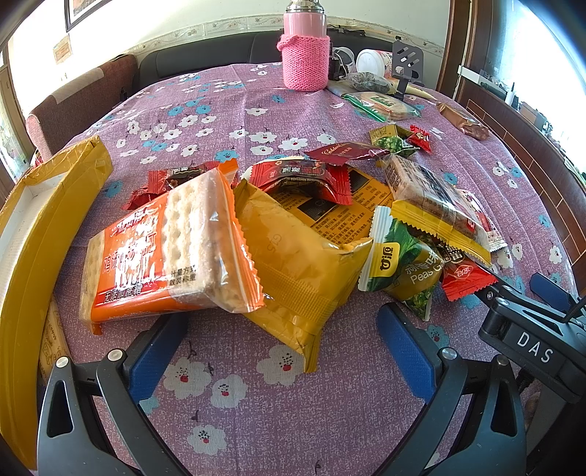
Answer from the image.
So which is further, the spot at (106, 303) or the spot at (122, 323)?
spot at (122, 323)

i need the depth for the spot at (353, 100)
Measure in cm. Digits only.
27.0

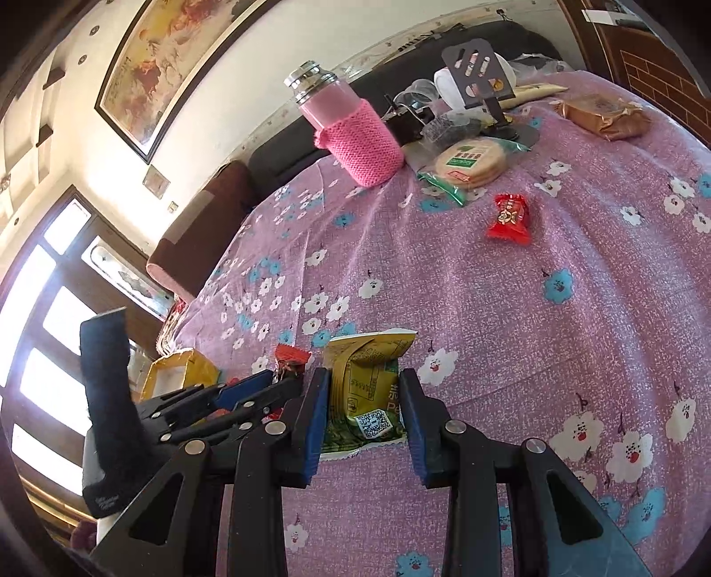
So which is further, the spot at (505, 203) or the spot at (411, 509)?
spot at (505, 203)

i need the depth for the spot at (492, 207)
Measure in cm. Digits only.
18.6

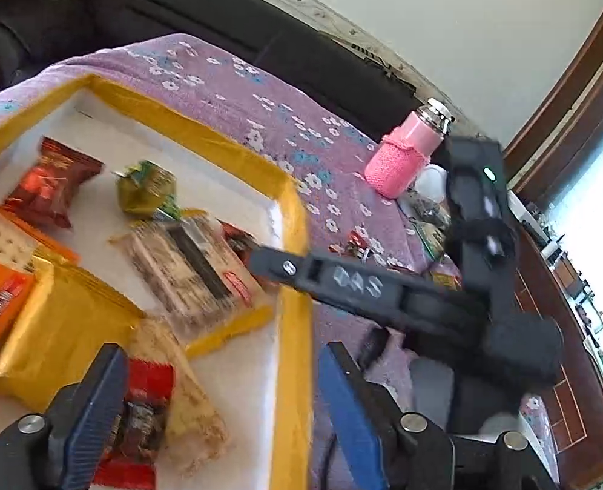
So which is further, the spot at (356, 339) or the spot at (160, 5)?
spot at (160, 5)

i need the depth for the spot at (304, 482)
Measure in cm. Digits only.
15.0

